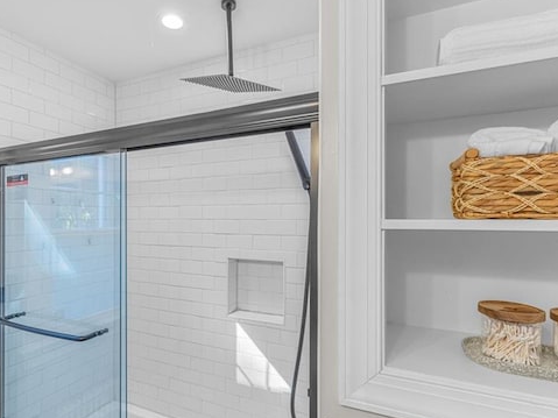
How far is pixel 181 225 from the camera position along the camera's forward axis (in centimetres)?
216

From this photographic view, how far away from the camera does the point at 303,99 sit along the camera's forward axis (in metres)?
0.90

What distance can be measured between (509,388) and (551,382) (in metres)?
0.09

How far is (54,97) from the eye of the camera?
1985 mm

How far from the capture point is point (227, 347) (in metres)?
2.03

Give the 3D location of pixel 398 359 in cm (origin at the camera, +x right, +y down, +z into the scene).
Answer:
(26, 32, 82)

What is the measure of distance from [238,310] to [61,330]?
0.93 meters

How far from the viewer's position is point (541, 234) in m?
0.94

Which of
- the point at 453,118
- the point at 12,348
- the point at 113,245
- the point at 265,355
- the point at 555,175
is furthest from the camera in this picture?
the point at 265,355

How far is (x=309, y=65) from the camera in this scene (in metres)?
1.91

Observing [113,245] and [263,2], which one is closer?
[113,245]

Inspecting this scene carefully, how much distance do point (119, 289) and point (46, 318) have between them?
53 centimetres

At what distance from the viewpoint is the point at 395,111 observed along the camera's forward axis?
96 centimetres

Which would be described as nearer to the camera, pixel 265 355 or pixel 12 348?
pixel 12 348

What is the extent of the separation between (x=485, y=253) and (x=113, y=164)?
1.18 meters

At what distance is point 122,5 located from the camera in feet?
5.16

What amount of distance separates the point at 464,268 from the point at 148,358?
1.89 m

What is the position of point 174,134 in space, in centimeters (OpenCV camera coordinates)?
(-32, -23, 113)

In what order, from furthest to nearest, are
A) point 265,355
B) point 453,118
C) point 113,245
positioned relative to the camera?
point 265,355
point 113,245
point 453,118

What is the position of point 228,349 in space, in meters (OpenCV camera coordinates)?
(-0.28, 0.78, 2.02)

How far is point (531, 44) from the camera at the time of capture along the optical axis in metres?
0.72

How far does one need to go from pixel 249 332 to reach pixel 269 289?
25 centimetres

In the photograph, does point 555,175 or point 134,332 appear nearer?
point 555,175
